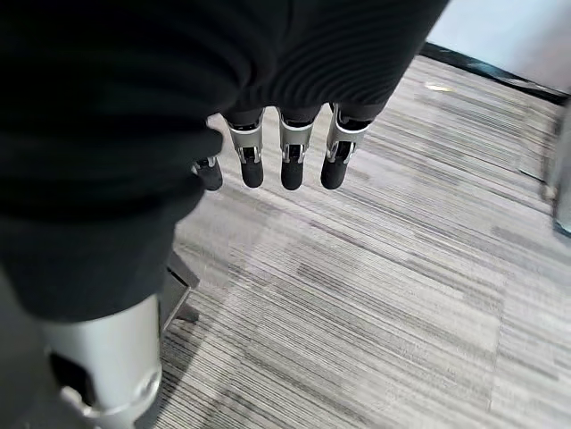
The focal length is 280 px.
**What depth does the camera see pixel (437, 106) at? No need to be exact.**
Somewhere near 82 centimeters.

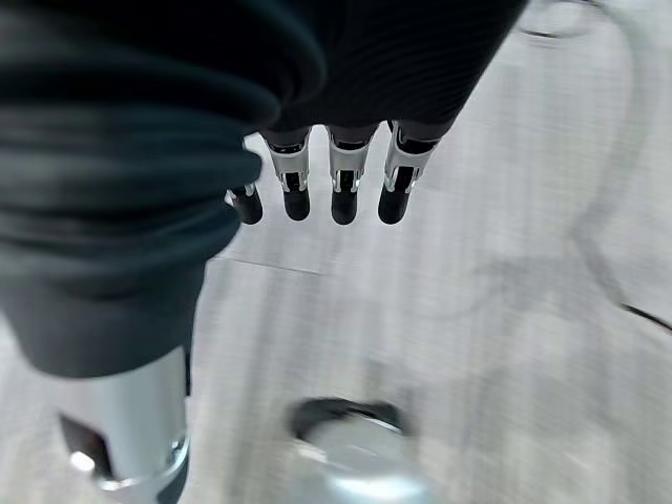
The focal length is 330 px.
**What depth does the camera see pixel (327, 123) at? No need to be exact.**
Somewhere near 9 centimeters.

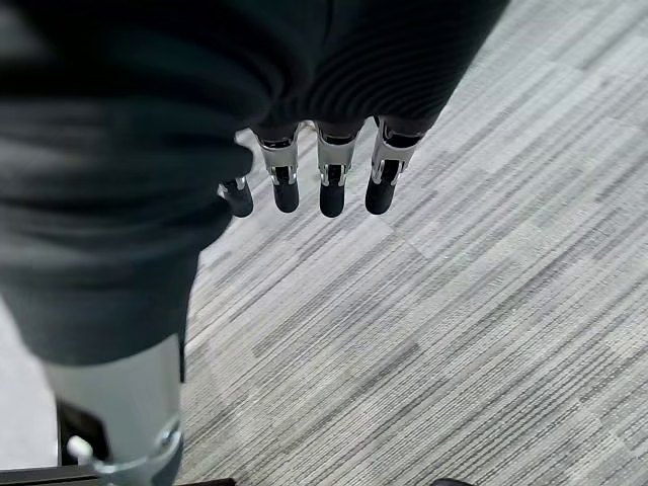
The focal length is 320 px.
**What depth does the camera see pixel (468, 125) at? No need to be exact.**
Somewhere near 72 centimeters.

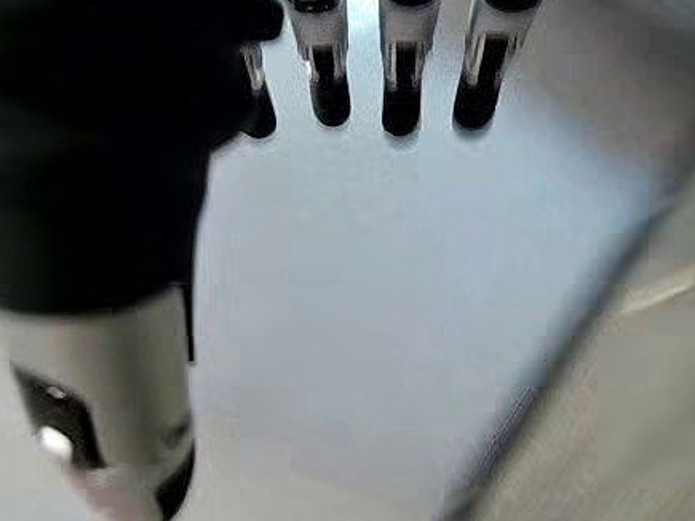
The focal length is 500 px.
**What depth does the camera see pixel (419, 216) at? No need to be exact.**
Somewhere near 88 centimeters.

